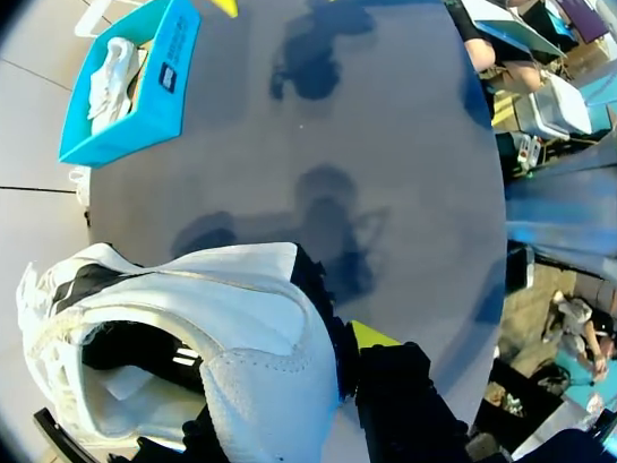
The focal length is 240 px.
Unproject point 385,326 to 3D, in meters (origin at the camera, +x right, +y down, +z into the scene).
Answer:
(0.139, 0.175, 0.398)

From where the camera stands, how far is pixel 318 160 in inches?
15.36

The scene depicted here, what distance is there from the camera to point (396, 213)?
0.387m

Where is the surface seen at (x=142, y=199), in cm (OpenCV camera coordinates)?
(-35.4, -6.6, 41.6)

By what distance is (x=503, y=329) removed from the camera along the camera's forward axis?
1116mm

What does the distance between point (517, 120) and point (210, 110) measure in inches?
71.22

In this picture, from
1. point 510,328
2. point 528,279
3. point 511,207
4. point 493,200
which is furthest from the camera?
point 510,328

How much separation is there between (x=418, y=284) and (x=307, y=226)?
22.4cm

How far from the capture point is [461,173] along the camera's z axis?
1.228ft

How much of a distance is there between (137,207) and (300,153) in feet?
1.195

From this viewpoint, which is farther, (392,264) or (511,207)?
(511,207)

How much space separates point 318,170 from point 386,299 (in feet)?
0.831

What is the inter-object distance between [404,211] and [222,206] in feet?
1.042

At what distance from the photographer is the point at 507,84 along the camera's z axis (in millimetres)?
730

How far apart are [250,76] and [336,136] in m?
0.216

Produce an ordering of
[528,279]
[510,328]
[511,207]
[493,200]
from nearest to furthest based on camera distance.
1. [493,200]
2. [511,207]
3. [528,279]
4. [510,328]

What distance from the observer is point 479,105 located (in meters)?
0.360

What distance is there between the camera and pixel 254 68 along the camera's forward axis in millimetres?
387

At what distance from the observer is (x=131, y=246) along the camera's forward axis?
423mm

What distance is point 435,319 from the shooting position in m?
0.393

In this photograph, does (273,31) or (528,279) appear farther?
(528,279)

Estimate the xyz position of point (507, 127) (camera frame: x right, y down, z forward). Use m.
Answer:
(1.312, -0.704, 1.067)

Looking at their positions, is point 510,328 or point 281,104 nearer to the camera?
point 281,104
